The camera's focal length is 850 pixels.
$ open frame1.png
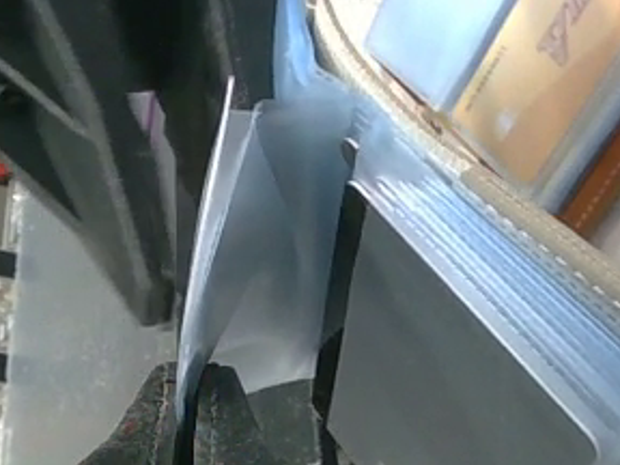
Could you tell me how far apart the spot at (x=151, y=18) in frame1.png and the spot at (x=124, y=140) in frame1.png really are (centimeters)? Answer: 4.1 cm
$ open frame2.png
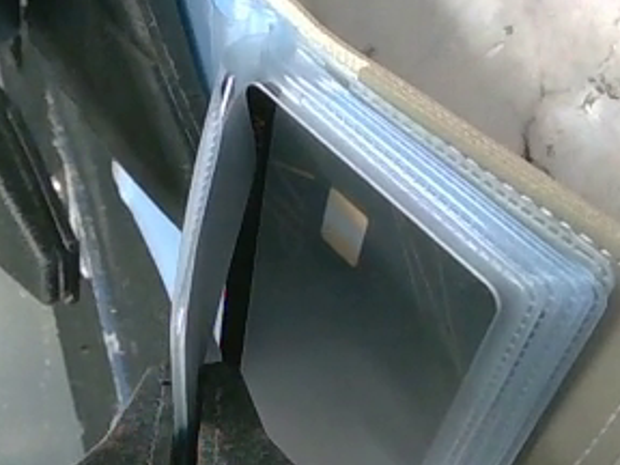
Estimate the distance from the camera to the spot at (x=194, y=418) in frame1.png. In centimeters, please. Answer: 11.5 cm
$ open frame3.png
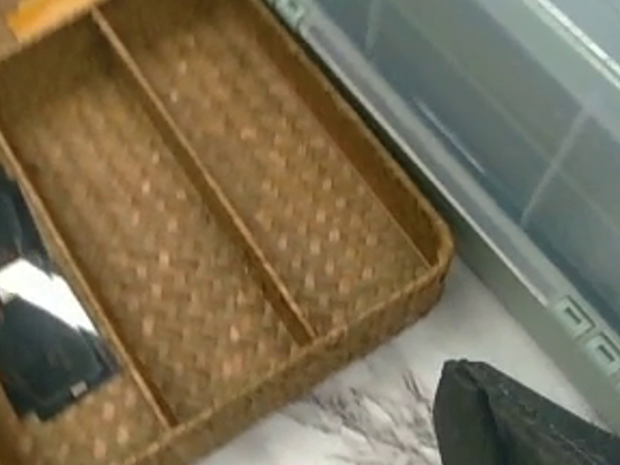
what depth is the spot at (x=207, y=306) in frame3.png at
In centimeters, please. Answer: 48.2 cm
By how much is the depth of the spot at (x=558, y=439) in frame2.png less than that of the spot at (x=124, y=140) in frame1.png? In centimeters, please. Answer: 3.8 cm
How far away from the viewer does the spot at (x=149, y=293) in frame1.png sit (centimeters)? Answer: 15.2 cm
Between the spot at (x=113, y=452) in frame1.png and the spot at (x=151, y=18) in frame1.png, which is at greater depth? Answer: the spot at (x=151, y=18) in frame1.png
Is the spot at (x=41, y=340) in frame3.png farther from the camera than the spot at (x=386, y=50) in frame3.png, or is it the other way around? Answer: the spot at (x=41, y=340) in frame3.png
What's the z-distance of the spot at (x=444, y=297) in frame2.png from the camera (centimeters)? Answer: 11.7 cm
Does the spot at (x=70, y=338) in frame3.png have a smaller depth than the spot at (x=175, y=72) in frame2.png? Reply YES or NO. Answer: NO
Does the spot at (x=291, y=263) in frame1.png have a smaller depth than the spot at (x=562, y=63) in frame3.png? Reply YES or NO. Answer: YES
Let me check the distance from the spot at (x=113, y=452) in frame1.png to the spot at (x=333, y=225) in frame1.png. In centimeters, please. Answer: 6.2 cm
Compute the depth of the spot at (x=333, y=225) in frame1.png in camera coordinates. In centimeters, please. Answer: 14.7 cm
